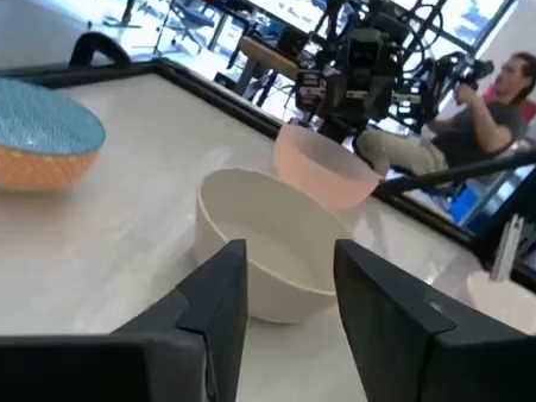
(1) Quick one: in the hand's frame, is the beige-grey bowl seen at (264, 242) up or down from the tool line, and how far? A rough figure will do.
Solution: 0.14 metres down.
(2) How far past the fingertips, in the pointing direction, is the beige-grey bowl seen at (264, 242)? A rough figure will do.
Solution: 0.28 metres.
